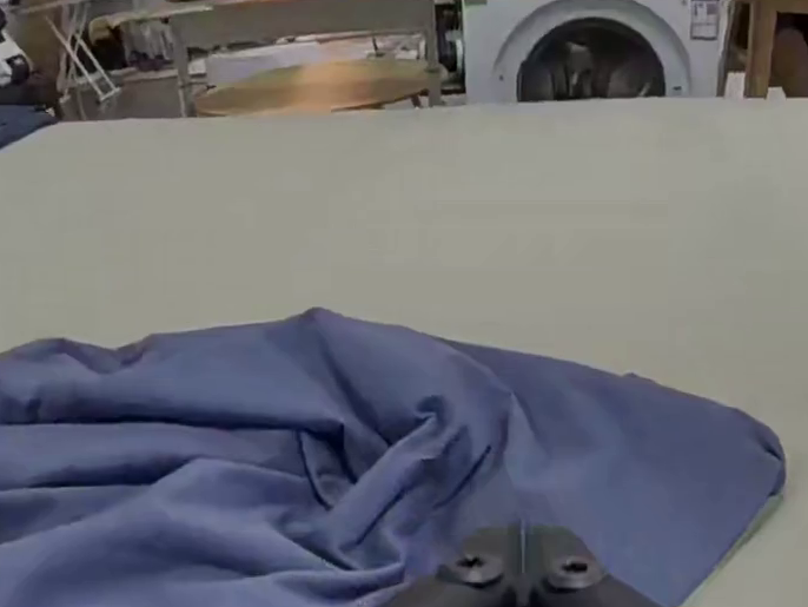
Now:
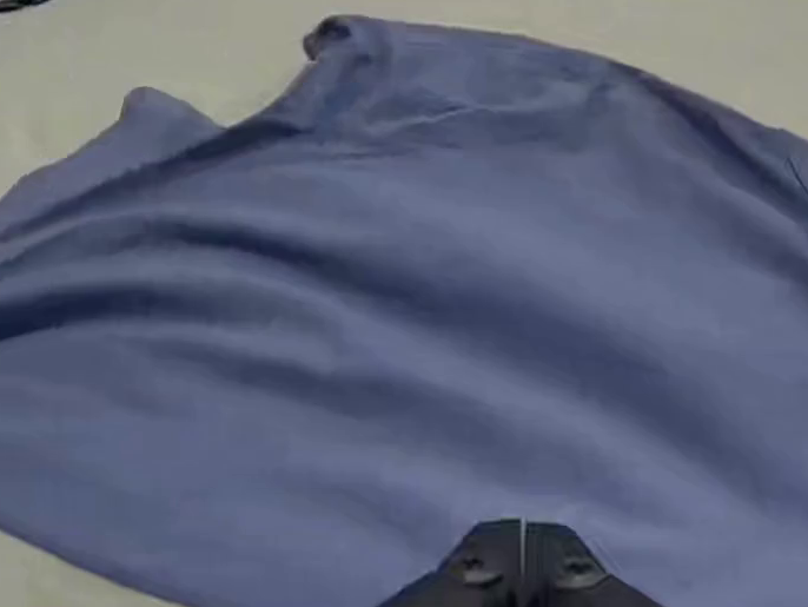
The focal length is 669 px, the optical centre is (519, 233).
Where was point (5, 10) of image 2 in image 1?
out of view
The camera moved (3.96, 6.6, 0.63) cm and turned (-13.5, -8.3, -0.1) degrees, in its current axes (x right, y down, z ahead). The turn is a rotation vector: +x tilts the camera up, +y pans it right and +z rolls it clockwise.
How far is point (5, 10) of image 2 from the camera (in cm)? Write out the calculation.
Same point in image 1: out of view, so can't triangulate
Depth ≈ 93.9 cm
